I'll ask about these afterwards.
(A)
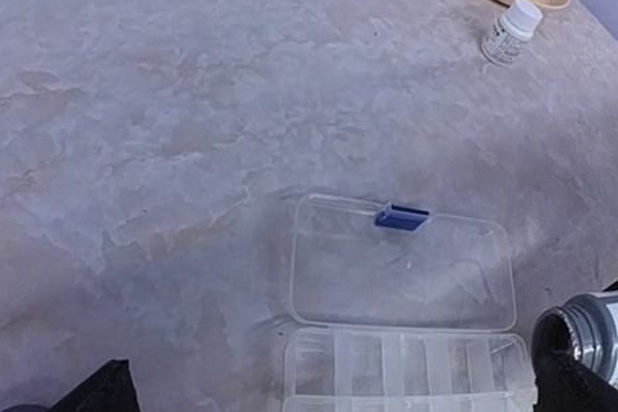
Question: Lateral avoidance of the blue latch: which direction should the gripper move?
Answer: left

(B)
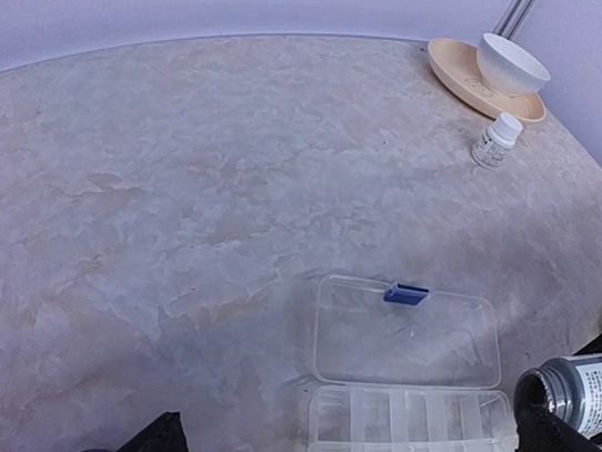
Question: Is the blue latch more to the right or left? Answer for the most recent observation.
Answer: right

